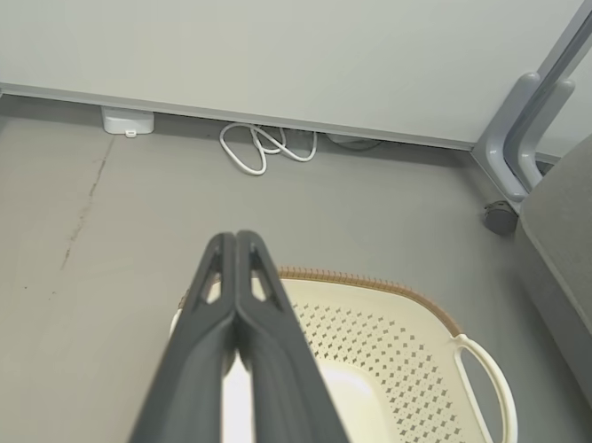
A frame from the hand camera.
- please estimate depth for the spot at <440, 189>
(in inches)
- 36.4 inches.
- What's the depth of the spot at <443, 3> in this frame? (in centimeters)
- 70.7 centimeters.
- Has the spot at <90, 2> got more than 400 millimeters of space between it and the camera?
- Yes.
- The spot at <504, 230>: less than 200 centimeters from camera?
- Yes.
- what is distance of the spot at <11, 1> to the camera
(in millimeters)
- 597 millimeters.
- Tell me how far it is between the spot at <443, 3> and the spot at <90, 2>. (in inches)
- 21.7 inches.
